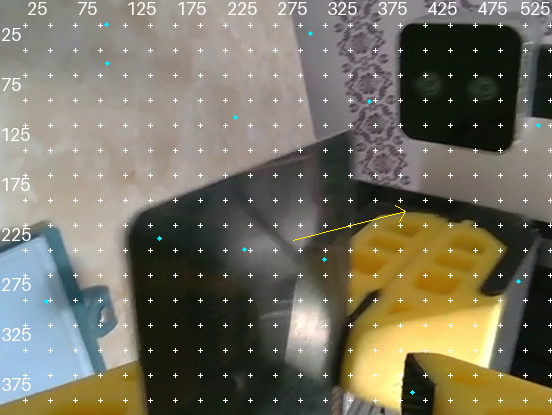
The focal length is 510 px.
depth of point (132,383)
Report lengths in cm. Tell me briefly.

Its depth is about 7.7 cm.

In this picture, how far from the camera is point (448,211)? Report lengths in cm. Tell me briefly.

Its depth is about 16.6 cm.

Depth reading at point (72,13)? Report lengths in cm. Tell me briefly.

Close to 33.2 cm.

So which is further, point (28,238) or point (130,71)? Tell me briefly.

That's point (130,71).

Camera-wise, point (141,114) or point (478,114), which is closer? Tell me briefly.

I'd say point (478,114).

